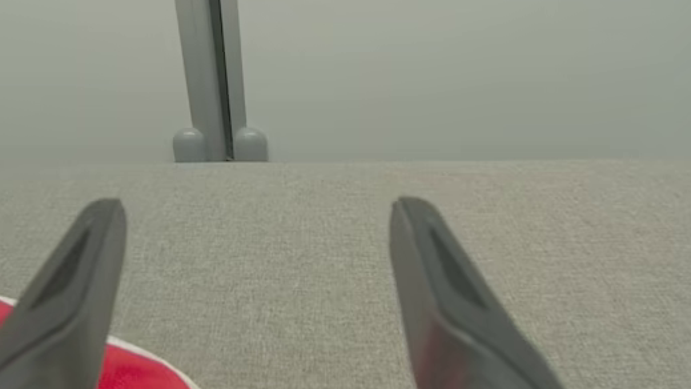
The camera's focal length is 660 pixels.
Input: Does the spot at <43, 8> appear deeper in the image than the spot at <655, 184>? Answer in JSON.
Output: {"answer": true}
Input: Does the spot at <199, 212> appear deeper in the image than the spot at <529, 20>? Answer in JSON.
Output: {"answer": false}
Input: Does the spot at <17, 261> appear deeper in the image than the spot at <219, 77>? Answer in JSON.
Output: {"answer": false}
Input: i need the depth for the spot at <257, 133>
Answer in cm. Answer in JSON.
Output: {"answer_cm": 77.0}
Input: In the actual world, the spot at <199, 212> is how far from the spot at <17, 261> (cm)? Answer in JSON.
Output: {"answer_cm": 10.3}
